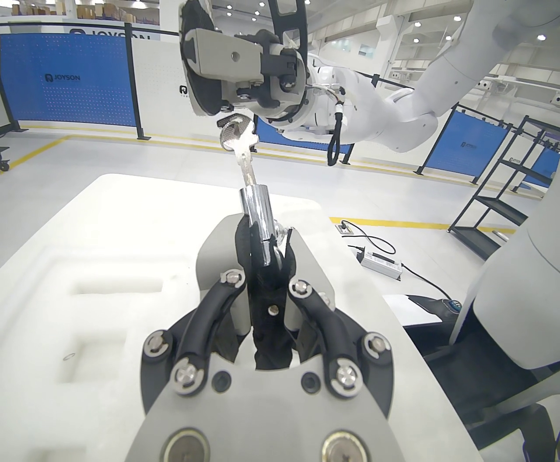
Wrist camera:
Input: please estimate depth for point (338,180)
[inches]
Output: approx. 104.3 inches
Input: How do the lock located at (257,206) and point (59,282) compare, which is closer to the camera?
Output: the lock located at (257,206)
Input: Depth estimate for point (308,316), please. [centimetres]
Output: approx. 7.8 centimetres
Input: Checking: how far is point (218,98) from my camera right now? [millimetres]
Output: approx. 121 millimetres
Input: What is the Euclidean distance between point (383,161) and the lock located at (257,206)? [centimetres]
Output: approx. 410.0 centimetres
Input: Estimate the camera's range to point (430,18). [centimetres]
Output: approx. 334.3 centimetres
